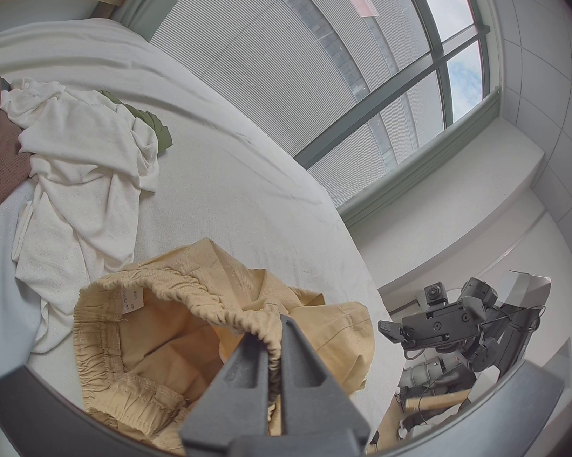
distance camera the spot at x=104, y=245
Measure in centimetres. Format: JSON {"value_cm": 11.4}
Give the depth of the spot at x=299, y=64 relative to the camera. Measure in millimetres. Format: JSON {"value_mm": 908}
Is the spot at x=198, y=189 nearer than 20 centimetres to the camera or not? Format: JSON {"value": false}
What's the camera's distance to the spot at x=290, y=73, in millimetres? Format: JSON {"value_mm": 946}
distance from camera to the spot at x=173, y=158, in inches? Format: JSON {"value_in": 10.7}
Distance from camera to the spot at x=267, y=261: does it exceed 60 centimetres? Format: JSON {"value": false}
